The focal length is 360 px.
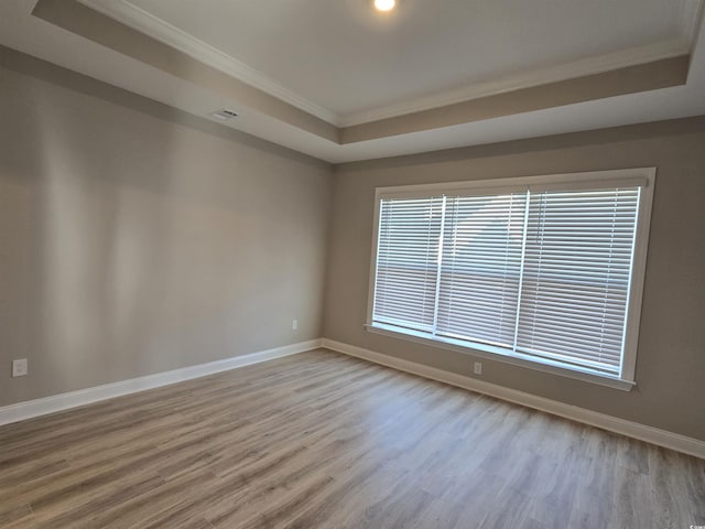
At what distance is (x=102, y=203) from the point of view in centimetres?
301

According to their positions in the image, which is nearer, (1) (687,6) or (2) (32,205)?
(1) (687,6)

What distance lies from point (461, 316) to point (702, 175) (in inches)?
91.6

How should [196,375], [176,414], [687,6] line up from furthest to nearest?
[196,375], [176,414], [687,6]

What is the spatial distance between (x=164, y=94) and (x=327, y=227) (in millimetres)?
2611

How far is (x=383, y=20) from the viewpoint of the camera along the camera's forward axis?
2.36 m

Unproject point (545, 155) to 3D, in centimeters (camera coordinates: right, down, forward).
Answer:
(186, -104, 351)

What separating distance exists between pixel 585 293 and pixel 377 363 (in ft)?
8.06

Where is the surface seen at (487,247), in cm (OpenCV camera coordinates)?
(144, -18, 388)

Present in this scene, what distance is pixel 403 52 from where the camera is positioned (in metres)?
2.71

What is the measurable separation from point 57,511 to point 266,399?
5.42 ft

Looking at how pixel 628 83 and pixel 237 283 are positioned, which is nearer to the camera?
pixel 628 83

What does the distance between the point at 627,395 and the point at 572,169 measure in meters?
2.02

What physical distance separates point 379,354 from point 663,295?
292 centimetres

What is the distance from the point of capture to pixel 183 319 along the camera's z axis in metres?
3.63

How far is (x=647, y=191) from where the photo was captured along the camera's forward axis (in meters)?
3.01

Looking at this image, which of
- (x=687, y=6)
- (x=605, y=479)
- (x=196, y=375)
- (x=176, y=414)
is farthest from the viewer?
(x=196, y=375)

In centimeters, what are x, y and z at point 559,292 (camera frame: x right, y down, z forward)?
(195, 26, 343)

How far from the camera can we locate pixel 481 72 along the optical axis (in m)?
2.94

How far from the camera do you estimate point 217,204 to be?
3826 mm

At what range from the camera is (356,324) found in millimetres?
4941

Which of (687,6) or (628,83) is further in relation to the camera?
(628,83)

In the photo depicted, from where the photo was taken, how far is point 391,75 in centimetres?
307
